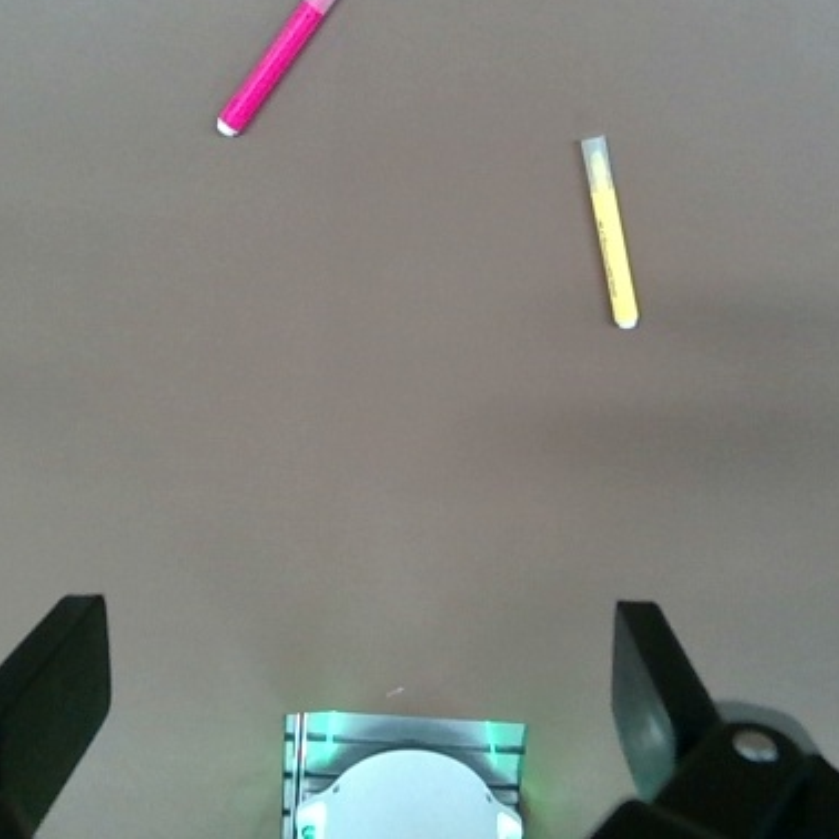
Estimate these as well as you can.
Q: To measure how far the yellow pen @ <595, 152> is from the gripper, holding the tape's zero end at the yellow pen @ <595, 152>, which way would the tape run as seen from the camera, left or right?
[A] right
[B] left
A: B
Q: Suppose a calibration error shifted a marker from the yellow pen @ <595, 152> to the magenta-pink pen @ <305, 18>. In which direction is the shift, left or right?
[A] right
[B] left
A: B
